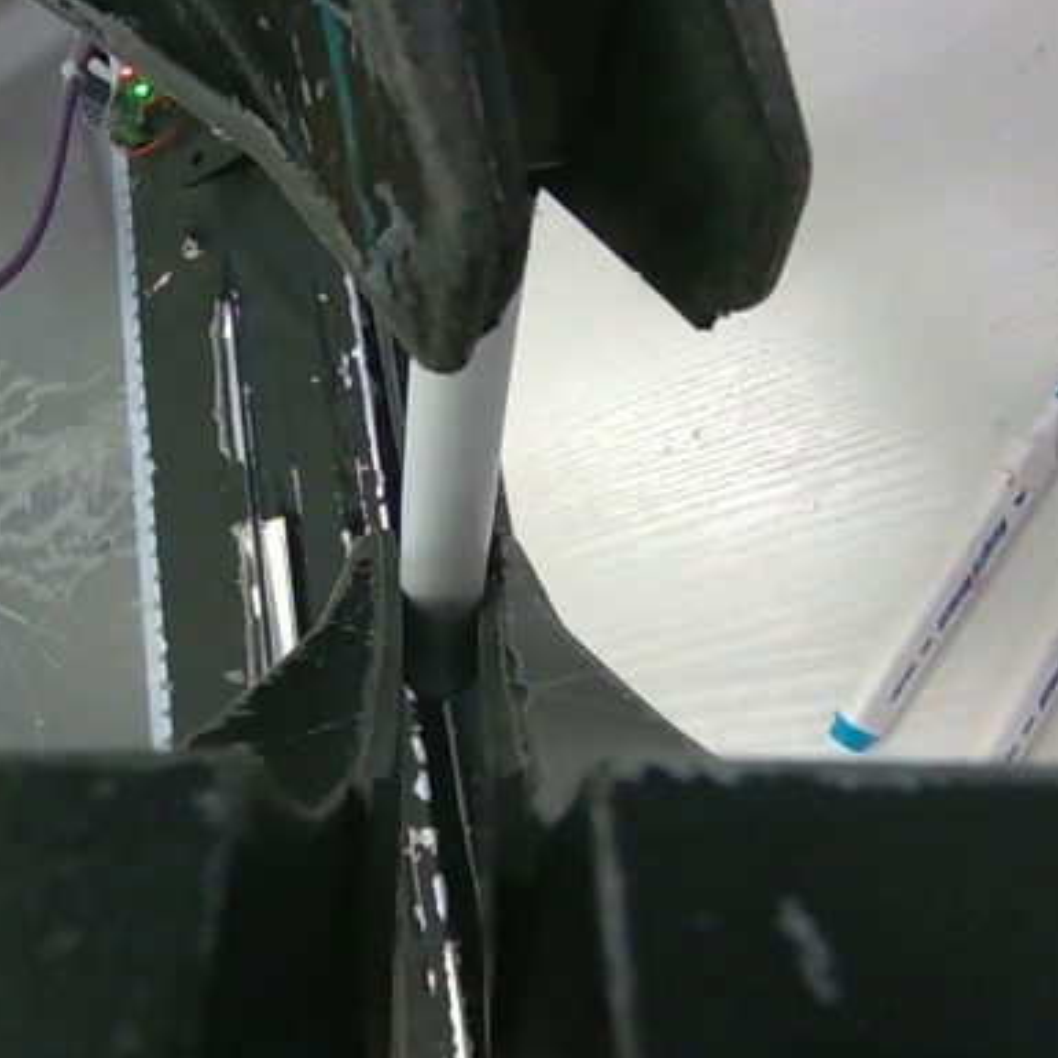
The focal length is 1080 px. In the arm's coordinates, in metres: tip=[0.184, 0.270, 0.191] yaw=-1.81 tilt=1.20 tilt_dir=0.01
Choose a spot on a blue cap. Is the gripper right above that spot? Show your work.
Blue cap: at (842, 729)
Spot straight below the gripper: (795, 621)
Error right in the picture ≈ 0.012 m
Error up in the picture ≈ -0.029 m
Picture right, in the arm's axes = (cos(yaw), sin(yaw)) = (cos(-1.81), sin(-1.81)) = (-0.237, -0.972)
Picture up, in the arm's axes = (-sin(yaw), cos(yaw)) = (0.972, -0.237)
Move = error right × picture right + error up × picture up = 0.012 × (-0.237, -0.972) + (-0.029) × (0.972, -0.237) = (-0.031, -0.005) m
New position = tip + move = (0.184, 0.270) + (-0.031, -0.005) = (0.153, 0.265) m
Length of the move = √((-0.031)² + (-0.005)²) = 0.031 m
Lined up (within 0.02 m)? 0.031 ≥ 0.02, so no
